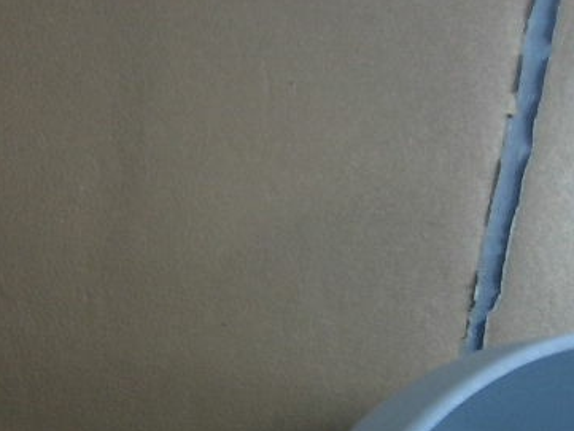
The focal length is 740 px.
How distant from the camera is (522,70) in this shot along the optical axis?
0.694 feet

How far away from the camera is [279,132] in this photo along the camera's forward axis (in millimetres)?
184

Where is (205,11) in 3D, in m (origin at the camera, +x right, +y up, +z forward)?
(-0.019, 0.048, 0.179)

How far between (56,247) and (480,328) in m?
0.12

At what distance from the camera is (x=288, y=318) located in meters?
0.18

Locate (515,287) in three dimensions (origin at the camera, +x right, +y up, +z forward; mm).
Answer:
(64, -20, 209)

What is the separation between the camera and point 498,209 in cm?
20.7

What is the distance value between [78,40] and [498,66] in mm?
112

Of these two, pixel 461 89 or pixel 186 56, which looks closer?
pixel 186 56

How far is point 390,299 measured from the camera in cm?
19.4

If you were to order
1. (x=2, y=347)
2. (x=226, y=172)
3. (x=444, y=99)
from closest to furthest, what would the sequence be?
(x=2, y=347), (x=226, y=172), (x=444, y=99)

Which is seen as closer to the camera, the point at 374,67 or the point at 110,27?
the point at 110,27

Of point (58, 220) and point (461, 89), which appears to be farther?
point (461, 89)

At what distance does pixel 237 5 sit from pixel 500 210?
9.0 centimetres

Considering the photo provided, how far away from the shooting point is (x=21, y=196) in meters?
0.16

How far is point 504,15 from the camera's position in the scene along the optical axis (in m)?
0.21

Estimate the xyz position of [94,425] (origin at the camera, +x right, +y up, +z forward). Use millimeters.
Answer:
(-44, -48, 165)

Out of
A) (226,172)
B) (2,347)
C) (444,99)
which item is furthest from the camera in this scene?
(444,99)

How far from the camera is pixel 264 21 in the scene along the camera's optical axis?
0.18 metres

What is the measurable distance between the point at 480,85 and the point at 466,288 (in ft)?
0.18

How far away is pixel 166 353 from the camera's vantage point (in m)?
0.17

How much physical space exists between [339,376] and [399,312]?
2.4cm

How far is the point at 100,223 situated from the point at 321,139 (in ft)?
0.19
